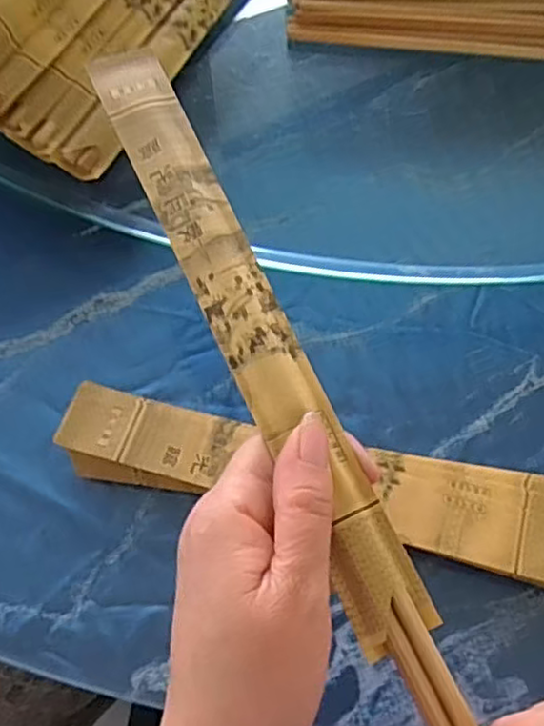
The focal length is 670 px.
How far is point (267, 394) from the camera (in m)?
0.251
